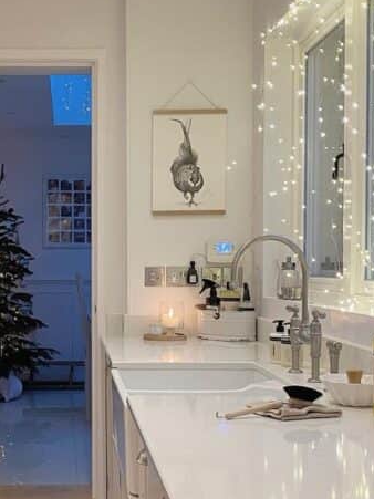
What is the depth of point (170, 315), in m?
3.70
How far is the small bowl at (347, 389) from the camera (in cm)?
193.3
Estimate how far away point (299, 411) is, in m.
1.80
